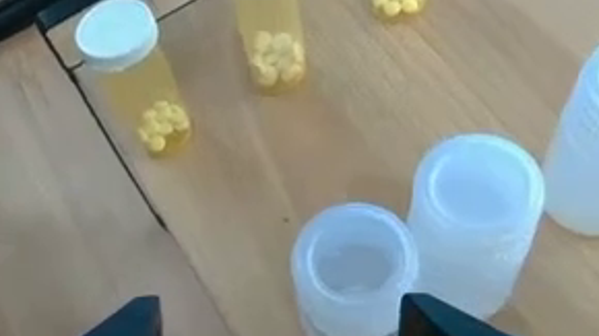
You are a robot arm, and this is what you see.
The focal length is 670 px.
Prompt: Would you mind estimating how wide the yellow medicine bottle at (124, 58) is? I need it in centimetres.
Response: My estimate is 2.5 cm.

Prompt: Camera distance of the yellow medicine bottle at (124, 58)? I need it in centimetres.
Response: Approximately 21.9 cm.

